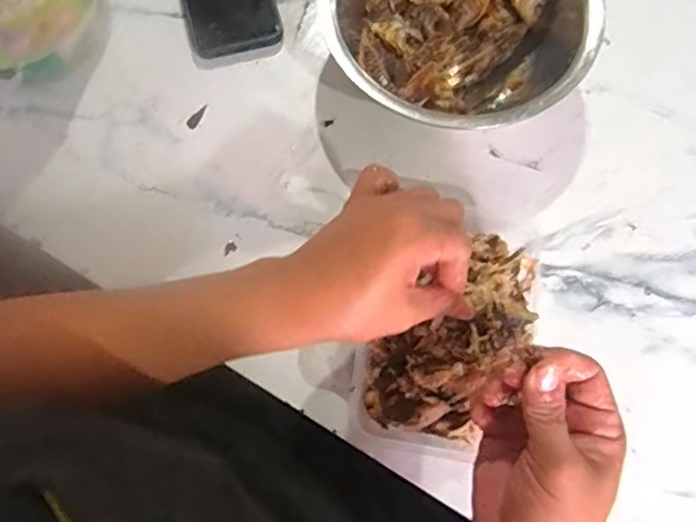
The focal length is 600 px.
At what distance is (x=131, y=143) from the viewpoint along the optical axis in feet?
1.61

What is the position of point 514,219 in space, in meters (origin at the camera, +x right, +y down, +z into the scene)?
(0.133, -0.034, 0.487)

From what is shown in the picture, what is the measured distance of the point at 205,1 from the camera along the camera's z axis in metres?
0.53

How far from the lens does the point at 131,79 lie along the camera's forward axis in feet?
1.65

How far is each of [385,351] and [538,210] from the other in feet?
0.58

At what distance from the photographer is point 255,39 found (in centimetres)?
51.8

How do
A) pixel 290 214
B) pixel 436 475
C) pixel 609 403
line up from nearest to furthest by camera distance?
1. pixel 609 403
2. pixel 436 475
3. pixel 290 214

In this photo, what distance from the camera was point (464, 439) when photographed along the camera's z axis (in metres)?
0.42

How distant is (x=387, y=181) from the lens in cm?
36.9

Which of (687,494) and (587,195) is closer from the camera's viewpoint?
(687,494)

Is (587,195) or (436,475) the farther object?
(587,195)

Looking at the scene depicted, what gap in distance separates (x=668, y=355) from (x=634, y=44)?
27.2 centimetres

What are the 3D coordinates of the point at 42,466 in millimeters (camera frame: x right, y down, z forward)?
(-105, 70, 210)

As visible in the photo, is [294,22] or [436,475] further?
[294,22]

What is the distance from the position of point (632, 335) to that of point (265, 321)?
0.30m

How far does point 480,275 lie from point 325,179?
156 millimetres

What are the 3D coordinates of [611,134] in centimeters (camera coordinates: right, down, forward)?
(22.3, -10.7, 50.9)

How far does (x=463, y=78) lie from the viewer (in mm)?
500

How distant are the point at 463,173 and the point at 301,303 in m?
0.23

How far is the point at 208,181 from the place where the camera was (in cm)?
48.7

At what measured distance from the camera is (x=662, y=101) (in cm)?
51.7

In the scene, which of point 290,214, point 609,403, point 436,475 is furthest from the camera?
point 290,214

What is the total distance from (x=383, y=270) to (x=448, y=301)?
59mm
